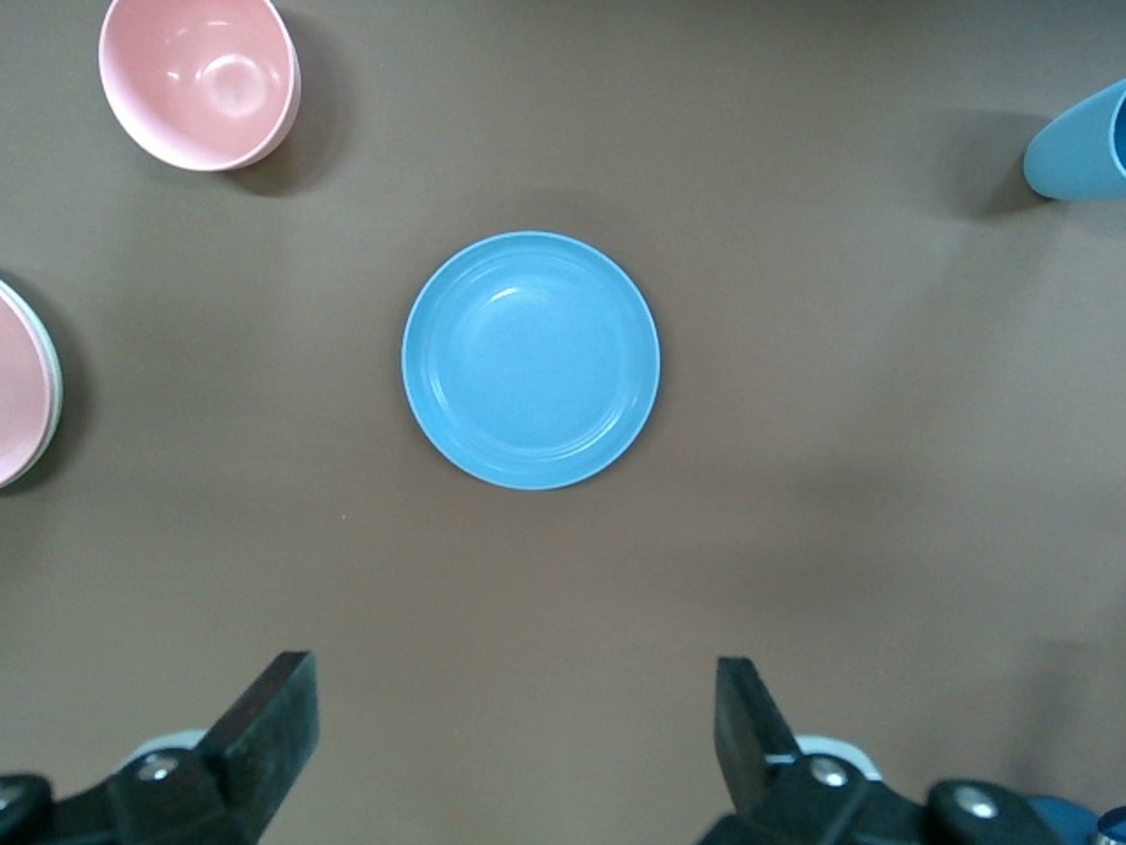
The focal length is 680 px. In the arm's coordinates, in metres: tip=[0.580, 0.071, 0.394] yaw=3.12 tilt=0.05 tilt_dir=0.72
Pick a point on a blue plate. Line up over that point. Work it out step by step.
Blue plate: at (530, 344)
Where the gripper would land: (568, 425)
Error right in the image ~ -0.030 m
Error up in the image ~ 0.065 m
Image right, in the arm's axes = (cos(yaw), sin(yaw)) = (cos(3.12), sin(3.12)) = (-1.000, 0.022)
Image up, in the arm's axes = (-sin(yaw), cos(yaw)) = (-0.022, -1.000)
Move = error right * image right + error up * image up = -0.030 * (-1.000, 0.022) + 0.065 * (-0.022, -1.000) = (0.029, -0.066) m
Goal = tip + move = (0.580, 0.071) + (0.029, -0.066) = (0.609, 0.005) m
Distance to move = sqrt(0.029**2 + (-0.066)**2) = 0.072 m
Already lined up (within 0.02 m)? 0.072 >= 0.02, so no
